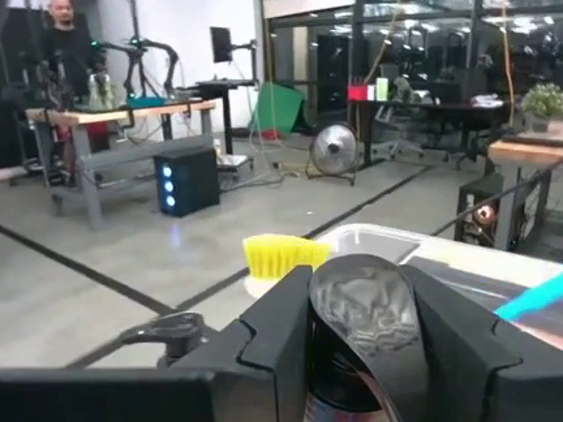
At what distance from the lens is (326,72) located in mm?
5127

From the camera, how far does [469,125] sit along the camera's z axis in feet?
13.102

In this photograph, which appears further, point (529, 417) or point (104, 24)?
point (104, 24)

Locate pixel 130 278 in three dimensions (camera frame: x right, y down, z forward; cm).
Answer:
(-86.8, 39.2, 253.5)

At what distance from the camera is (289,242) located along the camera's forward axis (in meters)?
0.305

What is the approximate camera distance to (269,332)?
70 mm

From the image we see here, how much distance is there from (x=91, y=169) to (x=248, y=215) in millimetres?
1164

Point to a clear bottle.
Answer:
(357, 313)

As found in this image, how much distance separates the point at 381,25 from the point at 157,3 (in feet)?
7.751

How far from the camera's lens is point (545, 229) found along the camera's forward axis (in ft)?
7.863

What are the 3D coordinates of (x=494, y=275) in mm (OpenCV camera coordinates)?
(206, 62, 391)

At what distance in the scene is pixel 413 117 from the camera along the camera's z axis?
14.416ft

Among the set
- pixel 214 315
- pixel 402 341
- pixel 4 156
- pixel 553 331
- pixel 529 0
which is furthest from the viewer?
pixel 4 156

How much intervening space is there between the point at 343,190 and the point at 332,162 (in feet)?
1.094

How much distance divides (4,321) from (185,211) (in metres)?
1.516

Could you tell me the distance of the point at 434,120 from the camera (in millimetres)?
4295

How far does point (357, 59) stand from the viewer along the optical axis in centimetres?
470.5

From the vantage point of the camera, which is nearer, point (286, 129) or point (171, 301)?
point (171, 301)
